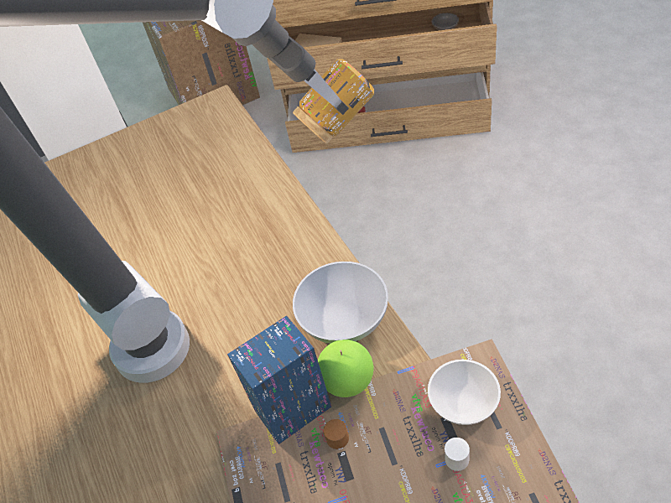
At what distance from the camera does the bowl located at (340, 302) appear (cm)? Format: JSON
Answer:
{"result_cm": 113.0}
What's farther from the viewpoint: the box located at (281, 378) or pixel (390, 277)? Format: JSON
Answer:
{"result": "pixel (390, 277)"}
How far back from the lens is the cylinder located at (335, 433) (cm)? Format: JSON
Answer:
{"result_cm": 95.8}
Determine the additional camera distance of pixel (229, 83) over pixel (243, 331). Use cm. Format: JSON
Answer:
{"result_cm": 145.7}
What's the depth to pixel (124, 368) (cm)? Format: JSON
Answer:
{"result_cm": 106.8}
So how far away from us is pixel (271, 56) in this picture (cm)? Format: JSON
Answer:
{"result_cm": 98.5}
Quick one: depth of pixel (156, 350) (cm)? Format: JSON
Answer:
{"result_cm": 107.6}
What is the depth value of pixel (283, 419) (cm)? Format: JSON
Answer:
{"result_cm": 95.5}
